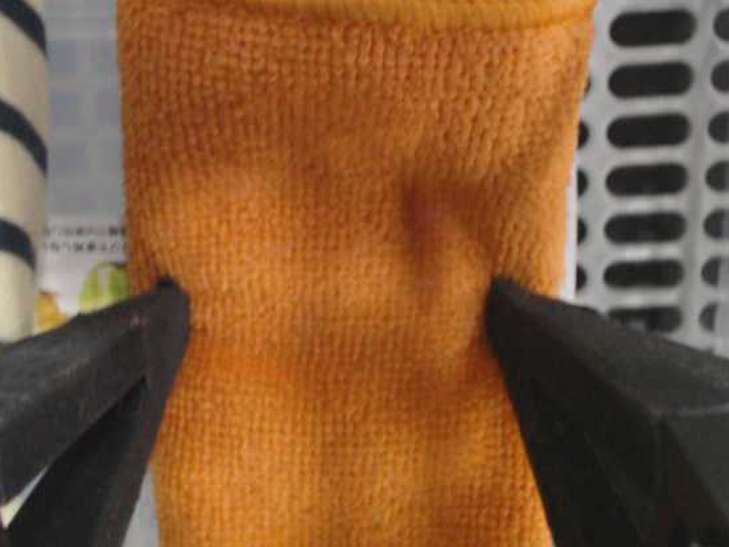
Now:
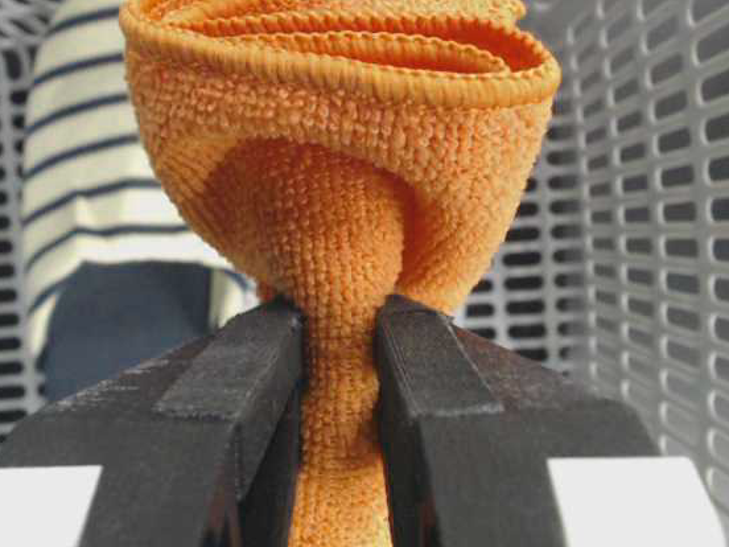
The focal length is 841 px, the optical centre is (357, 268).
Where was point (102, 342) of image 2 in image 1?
out of view
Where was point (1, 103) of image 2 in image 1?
out of view
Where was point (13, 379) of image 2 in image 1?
out of view
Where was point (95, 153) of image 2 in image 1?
out of view
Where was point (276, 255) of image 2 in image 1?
moved
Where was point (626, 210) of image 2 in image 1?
out of view
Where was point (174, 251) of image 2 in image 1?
out of view
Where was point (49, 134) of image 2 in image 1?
out of view
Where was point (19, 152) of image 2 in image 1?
out of view
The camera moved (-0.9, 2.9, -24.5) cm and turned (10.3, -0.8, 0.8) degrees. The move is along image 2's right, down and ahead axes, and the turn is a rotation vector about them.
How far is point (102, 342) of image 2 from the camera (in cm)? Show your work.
Match in image 1: out of view, so can't triangulate
Estimated depth ≈ 38.9 cm
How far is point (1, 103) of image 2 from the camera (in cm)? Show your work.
Match in image 1: out of view, so can't triangulate
Estimated depth ≈ 43.5 cm
